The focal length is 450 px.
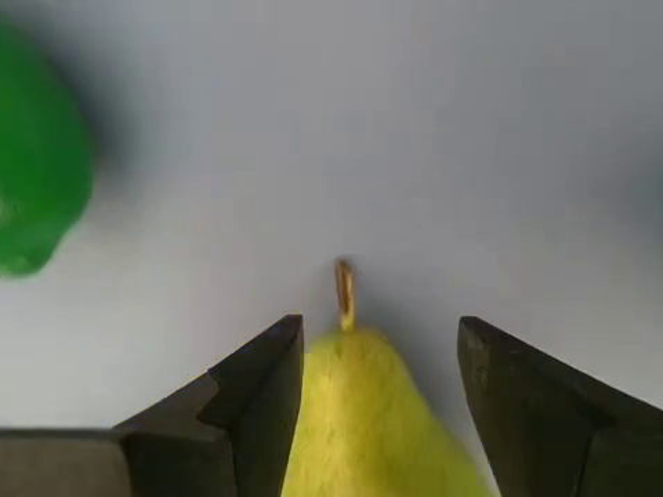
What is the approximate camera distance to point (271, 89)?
0.444 ft

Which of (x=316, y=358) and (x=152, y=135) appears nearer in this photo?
(x=316, y=358)

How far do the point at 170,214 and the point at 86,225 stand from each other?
37mm

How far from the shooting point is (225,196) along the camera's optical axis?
15.4 centimetres

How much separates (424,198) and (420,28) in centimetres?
4.8

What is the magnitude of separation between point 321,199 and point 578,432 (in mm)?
103

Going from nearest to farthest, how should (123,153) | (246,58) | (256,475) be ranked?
(256,475) < (246,58) < (123,153)

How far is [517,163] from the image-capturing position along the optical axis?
0.128 m

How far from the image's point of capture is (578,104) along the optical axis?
11.8cm

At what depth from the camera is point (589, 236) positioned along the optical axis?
0.431 feet

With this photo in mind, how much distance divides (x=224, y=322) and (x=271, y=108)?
86 mm

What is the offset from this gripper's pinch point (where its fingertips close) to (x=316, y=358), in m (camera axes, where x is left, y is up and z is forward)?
(0.018, -0.012, 0.020)

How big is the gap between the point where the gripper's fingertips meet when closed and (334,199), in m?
0.053

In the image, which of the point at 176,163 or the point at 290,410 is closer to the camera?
the point at 290,410

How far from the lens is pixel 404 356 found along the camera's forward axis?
166 mm

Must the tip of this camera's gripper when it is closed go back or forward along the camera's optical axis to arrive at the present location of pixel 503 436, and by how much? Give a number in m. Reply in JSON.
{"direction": "back", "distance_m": 0.025}

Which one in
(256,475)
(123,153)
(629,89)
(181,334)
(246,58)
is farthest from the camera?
(181,334)

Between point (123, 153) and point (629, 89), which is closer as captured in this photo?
point (629, 89)

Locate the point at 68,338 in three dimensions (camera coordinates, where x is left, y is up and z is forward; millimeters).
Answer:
(117, -40, 202)

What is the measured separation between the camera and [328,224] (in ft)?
0.494

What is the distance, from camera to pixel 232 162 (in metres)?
0.148

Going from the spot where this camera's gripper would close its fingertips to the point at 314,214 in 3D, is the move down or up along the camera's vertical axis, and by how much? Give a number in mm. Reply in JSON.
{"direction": "up", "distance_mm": 31}

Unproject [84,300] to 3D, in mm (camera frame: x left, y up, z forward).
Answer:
(103, -22, 190)

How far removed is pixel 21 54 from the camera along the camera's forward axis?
120 mm

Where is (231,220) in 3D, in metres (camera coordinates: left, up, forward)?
(0.035, 0.010, 0.158)

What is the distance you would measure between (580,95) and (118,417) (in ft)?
0.765

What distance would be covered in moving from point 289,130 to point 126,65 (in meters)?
0.056
